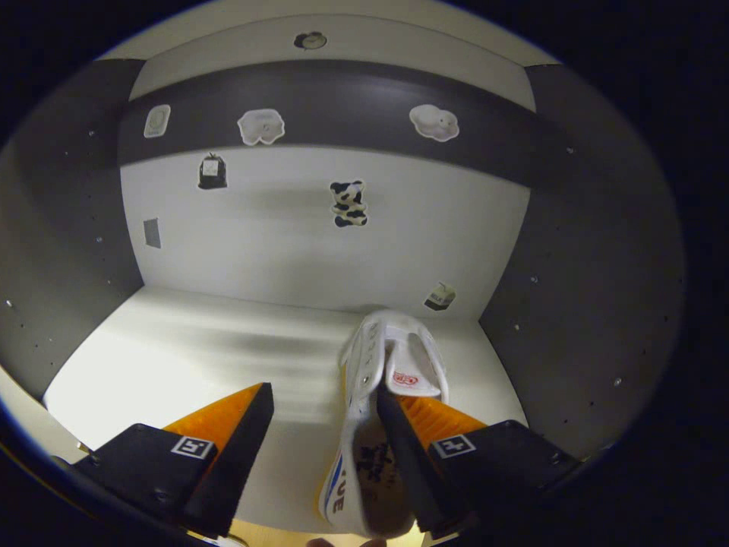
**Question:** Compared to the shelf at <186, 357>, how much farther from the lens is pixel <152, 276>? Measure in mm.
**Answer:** 72 millimeters.

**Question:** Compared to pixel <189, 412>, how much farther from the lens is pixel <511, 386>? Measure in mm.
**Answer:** 82 millimeters.

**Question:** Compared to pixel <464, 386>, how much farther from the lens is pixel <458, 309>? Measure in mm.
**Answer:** 100 millimeters.

